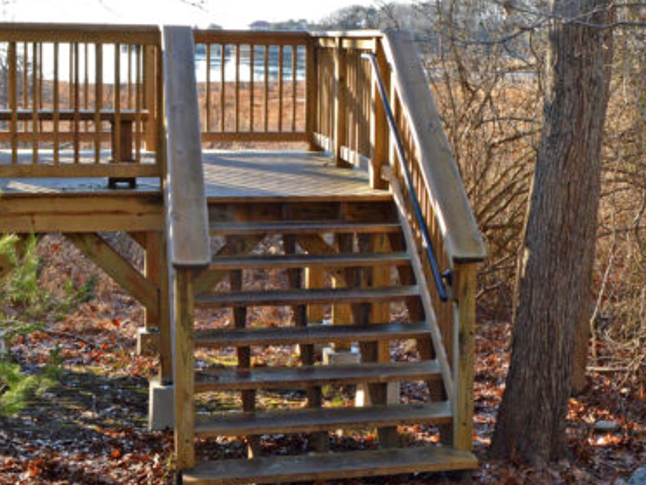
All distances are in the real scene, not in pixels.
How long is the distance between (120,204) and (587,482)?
376cm

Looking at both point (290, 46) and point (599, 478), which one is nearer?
point (599, 478)

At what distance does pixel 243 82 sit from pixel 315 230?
53.3 ft

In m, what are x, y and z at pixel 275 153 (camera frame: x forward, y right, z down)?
(10.64, -0.43, -0.80)

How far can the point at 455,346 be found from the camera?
6977mm

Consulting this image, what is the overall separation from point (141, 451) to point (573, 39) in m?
3.92

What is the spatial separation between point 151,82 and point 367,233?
194 centimetres

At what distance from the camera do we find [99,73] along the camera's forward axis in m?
8.24

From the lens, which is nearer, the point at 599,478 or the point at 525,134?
the point at 599,478

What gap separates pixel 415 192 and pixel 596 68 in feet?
4.79

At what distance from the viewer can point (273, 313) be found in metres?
13.1

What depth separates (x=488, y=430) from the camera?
840 cm

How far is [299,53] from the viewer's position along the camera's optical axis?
11399mm

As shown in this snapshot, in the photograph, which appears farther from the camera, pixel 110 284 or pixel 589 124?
pixel 110 284

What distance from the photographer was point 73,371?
35.0ft

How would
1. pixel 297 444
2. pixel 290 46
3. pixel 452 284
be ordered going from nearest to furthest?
1. pixel 452 284
2. pixel 297 444
3. pixel 290 46

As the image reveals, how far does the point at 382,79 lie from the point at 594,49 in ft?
5.85

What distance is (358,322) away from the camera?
27.3 feet

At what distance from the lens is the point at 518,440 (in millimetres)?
7390

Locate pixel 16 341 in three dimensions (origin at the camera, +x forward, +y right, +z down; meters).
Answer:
(11.72, -2.91, 0.93)

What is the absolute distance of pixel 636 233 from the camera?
374 inches

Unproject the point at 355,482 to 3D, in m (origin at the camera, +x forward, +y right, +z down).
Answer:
(7.03, 0.20, 1.41)

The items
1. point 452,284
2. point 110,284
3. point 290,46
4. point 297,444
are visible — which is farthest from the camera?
point 110,284
